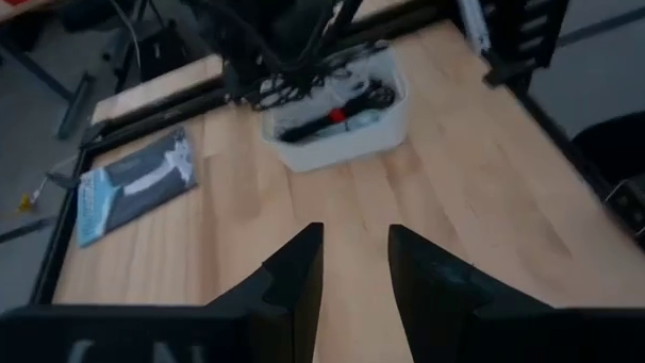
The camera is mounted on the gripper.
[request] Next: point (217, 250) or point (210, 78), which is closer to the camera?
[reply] Point (217, 250), it seems.
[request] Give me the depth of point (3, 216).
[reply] Somewhere near 242.1cm.
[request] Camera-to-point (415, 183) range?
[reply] About 44.2cm from the camera.
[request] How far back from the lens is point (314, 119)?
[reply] Roughly 51.1cm.
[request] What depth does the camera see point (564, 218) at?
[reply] Estimated at 36.2cm.
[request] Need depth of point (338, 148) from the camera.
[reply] Close to 47.0cm.
